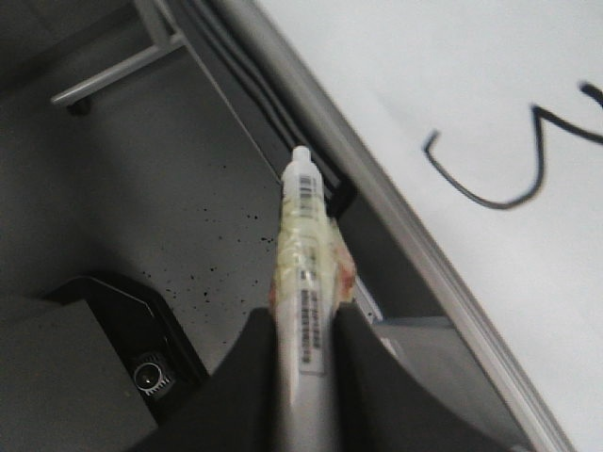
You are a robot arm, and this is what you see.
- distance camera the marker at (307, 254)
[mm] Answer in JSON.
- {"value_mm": 122}
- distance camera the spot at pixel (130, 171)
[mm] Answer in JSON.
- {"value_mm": 1116}
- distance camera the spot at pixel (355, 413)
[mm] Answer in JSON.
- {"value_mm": 80}
